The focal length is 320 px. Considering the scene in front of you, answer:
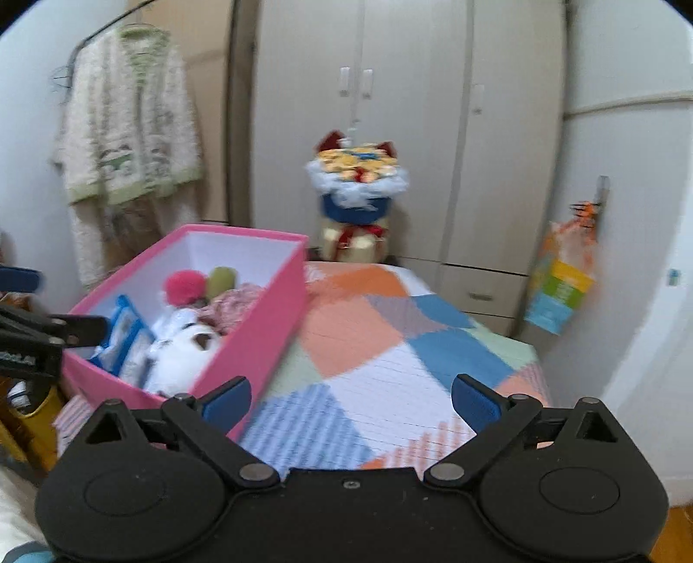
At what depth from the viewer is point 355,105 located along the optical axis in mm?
889

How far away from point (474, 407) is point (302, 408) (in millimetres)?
260

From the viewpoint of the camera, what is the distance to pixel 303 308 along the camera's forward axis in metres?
0.454

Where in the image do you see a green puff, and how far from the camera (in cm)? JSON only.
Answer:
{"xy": [222, 281], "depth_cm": 37.4}

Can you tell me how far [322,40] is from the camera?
0.780 meters

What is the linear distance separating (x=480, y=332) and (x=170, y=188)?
44.90 inches

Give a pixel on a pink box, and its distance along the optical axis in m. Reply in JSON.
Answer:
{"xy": [264, 329], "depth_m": 0.318}

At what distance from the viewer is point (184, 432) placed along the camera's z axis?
2.59 inches

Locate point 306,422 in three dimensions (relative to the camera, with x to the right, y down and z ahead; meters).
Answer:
(-0.046, 0.123, 0.321)

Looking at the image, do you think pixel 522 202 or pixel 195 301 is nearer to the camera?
pixel 195 301

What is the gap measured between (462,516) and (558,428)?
0.051 m

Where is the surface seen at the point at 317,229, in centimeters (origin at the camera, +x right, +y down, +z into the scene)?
(-11.8, -26.6, 112.0)

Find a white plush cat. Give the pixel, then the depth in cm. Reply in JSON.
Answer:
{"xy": [182, 350], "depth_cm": 28.7}

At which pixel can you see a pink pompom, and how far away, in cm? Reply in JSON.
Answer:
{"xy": [184, 285], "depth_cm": 35.9}

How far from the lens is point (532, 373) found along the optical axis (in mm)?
411

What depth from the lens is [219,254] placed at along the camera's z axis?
1.498 ft

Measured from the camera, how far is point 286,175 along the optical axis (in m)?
1.030

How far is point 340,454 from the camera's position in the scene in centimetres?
29.0

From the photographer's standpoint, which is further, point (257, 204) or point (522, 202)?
point (257, 204)

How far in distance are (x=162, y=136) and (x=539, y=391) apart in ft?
4.310

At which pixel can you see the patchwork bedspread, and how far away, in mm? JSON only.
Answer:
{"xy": [390, 346], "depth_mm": 420}

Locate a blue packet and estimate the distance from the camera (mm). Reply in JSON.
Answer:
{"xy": [126, 329], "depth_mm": 313}

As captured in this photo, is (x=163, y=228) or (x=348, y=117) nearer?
(x=348, y=117)
